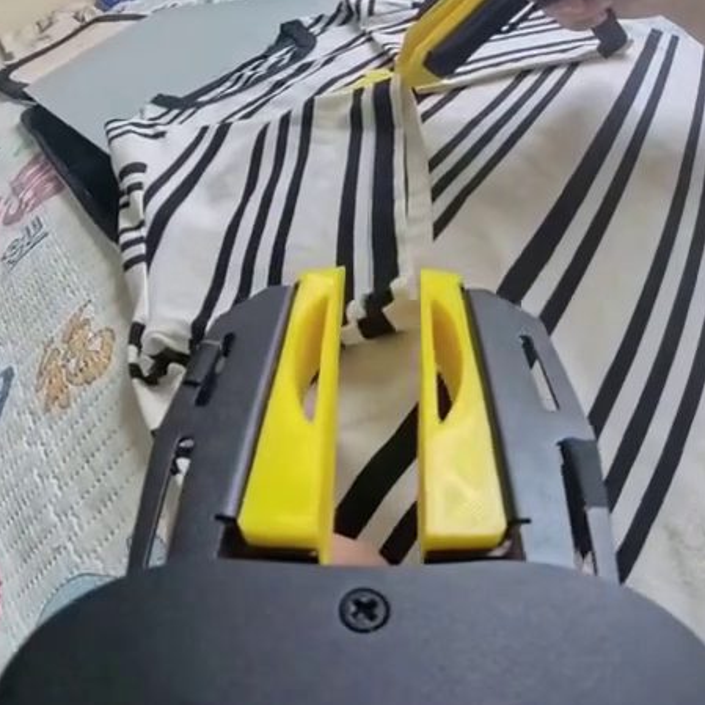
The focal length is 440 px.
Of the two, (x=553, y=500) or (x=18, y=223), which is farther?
(x=18, y=223)

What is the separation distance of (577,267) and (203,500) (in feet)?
0.647

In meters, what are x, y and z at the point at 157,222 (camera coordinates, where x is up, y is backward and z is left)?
(0.087, -0.284, 0.138)

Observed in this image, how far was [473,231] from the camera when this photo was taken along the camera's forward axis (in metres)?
0.226

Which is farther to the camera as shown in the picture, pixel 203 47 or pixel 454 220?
pixel 203 47

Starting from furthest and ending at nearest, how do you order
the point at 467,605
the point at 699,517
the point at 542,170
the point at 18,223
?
the point at 18,223
the point at 542,170
the point at 699,517
the point at 467,605

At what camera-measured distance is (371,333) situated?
7.79 inches

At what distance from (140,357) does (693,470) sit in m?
0.255

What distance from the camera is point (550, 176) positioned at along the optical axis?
23.5 cm

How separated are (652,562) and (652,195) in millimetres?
200

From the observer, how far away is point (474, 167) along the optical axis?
9.97 inches

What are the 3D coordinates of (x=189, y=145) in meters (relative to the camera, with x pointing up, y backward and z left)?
(0.175, -0.341, 0.146)

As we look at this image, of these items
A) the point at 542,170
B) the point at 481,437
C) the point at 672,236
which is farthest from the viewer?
the point at 542,170

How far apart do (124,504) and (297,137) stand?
0.893ft

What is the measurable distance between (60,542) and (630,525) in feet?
0.842

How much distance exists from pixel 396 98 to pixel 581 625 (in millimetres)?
323

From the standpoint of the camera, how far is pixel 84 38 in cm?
96.4

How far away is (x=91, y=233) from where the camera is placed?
0.325m

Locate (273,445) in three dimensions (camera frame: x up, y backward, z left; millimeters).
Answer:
(-17, -79, 14)

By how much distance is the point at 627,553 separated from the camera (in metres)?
0.132

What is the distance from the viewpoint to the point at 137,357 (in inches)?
8.60

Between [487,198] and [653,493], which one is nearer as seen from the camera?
[653,493]

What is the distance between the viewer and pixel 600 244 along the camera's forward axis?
20.1 cm
